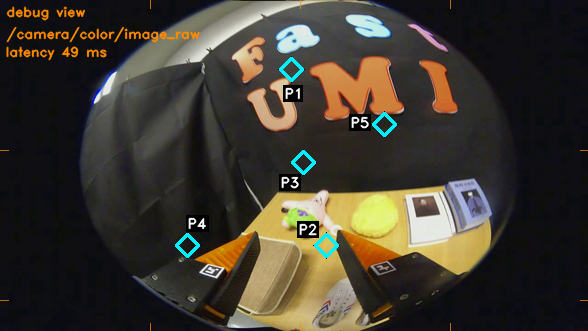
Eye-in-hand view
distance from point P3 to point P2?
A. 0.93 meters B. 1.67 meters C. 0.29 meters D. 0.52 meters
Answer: D
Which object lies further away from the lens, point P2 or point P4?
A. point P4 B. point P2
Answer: A
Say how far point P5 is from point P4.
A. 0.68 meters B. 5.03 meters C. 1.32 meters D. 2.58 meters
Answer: C
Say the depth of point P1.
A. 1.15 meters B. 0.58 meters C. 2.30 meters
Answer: B
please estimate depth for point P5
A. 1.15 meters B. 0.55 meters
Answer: B
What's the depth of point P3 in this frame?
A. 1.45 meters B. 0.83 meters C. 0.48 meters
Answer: B
